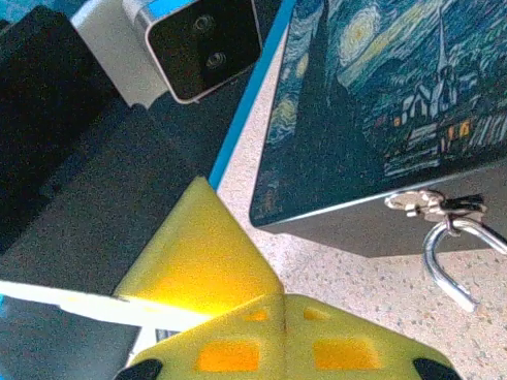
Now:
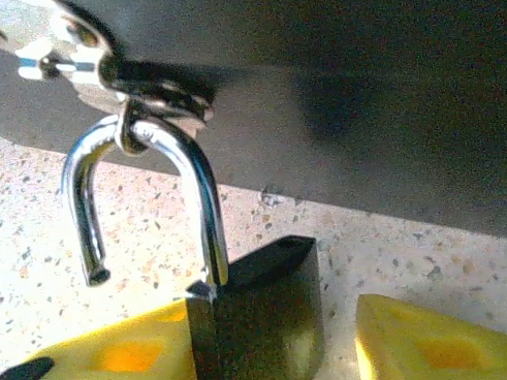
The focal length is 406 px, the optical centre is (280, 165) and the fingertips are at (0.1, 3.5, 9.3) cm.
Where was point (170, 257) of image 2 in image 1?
[492, 302]
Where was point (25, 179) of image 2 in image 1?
[381, 278]
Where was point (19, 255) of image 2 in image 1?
[395, 324]
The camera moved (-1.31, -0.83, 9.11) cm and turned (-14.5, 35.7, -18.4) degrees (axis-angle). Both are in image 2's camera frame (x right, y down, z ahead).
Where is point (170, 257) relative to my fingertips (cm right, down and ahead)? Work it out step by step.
Same point in image 1: (492, 302)
Lens distortion: small
With the camera's turn undone = (492, 302) rotated by (14.5, -35.7, 18.4) degrees = (191, 200)
Shift in y = 200 - 257 = -57 px
Pixels from centre = 200 - 165 = 35 px
Depth = (focal length * move down - pixels from centre * move ahead) / shift = (406 * (-0.83) - 35 * 9.11) / (-57) = (-336.98 - 318.85) / (-57) = -655.83 / (-57) = 11.5 cm
Right of the camera = (x - centre x) * depth / focal length = (170 - 280) * 11.5 / 406 = -3.1 cm
Down from the camera = (y - centre y) * depth / focal length = (257 - 165) * 11.5 / 406 = 2.6 cm
Offset = (right, down, depth) - fingertips = (-3.1, 2.6, 11.5) - (0.1, 3.5, 9.3) = (-3.2, -0.9, 2.2) cm
Is that point where the fingertips would close? no
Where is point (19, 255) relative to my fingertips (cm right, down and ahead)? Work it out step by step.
Same point in image 1: (395, 324)
Lens distortion: small
With the camera's turn undone = (395, 324) rotated by (14.5, -35.7, 18.4) degrees = (97, 204)
Shift in x = 97 - 19 = 78 px
Pixels from centre = 97 - 280 = -183 px
Depth = (focal length * move right - pixels from centre * move ahead) / shift = (406 * (-1.31) - (-183) * 9.11) / 78 = (-531.86 - (-1667.13)) / 78 = 1135.27 / 78 = 14.6 cm
Right of the camera = (x - centre x) * depth / focal length = (19 - 280) * 14.6 / 406 = -9.4 cm
Down from the camera = (y - centre y) * depth / focal length = (255 - 165) * 14.6 / 406 = 3.2 cm
Offset = (right, down, depth) - fingertips = (-9.4, 3.2, 14.6) - (0.1, 3.5, 9.3) = (-9.5, -0.3, 5.3) cm
Is that point where the fingertips would close? no
